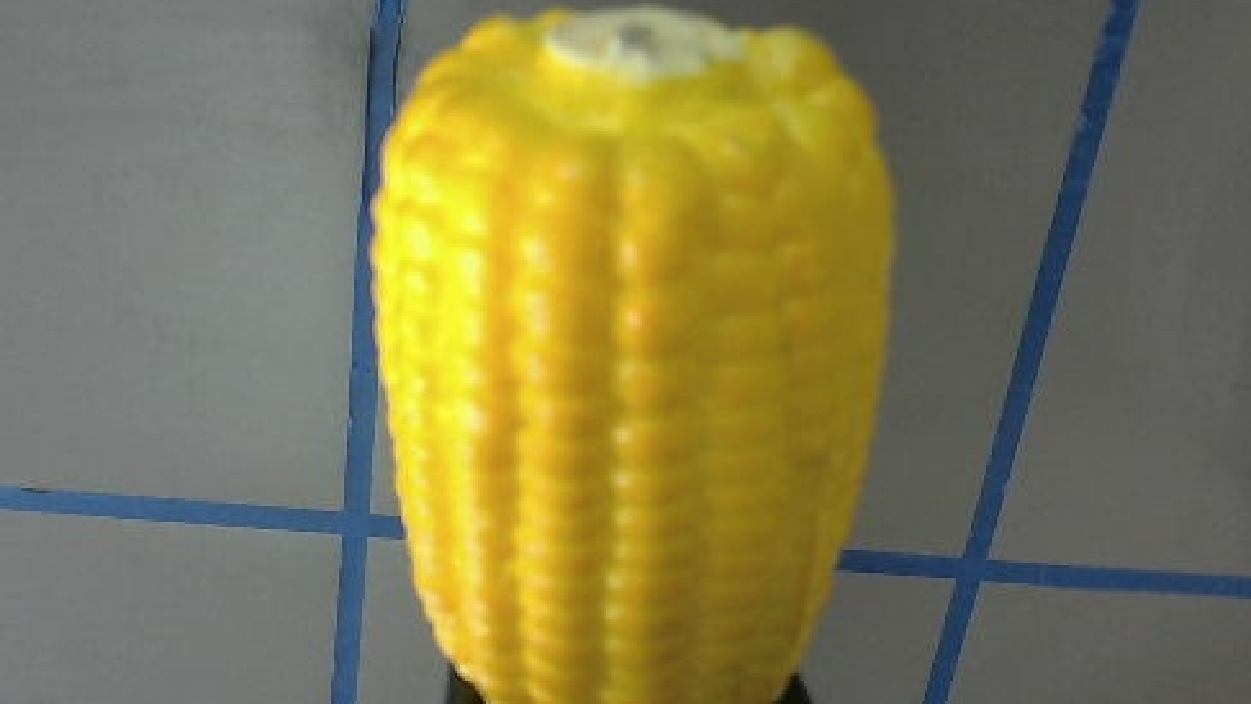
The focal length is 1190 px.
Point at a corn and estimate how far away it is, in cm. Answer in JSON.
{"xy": [630, 255], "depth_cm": 10.5}
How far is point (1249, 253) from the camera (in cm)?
42.4
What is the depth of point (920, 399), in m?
0.440
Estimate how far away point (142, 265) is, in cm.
41.4
